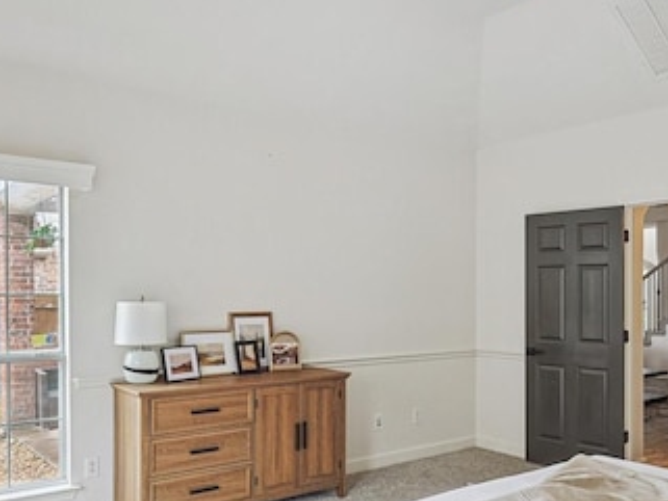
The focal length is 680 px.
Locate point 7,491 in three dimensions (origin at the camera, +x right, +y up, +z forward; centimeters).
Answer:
(-180, -134, 371)

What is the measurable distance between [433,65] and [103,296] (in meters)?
2.73

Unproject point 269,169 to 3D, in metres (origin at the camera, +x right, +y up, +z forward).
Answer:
(-0.45, 0.56, 4.81)

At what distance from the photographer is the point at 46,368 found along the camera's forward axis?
12.8ft

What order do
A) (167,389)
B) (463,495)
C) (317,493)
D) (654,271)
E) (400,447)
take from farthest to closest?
(654,271)
(400,447)
(317,493)
(167,389)
(463,495)

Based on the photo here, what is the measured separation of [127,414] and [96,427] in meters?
0.25

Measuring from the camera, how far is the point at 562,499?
2.24 m

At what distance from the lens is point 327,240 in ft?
16.7

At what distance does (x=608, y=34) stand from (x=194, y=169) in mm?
2745

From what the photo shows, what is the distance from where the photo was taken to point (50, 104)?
3940 millimetres

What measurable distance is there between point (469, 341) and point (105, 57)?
3685 millimetres

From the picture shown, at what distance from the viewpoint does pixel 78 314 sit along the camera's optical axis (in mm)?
3934

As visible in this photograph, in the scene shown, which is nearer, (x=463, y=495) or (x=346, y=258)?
(x=463, y=495)

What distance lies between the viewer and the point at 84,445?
12.9ft

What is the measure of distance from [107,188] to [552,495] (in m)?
3.02

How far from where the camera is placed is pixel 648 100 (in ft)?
15.4

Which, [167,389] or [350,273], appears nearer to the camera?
[167,389]

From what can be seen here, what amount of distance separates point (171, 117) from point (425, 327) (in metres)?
2.62

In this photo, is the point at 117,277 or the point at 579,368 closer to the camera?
the point at 117,277

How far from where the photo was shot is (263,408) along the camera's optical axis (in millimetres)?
4148

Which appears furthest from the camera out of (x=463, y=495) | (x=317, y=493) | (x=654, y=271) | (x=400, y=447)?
(x=654, y=271)

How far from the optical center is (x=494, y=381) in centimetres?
577

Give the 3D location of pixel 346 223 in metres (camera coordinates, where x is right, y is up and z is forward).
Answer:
(0.10, 0.20, 5.20)
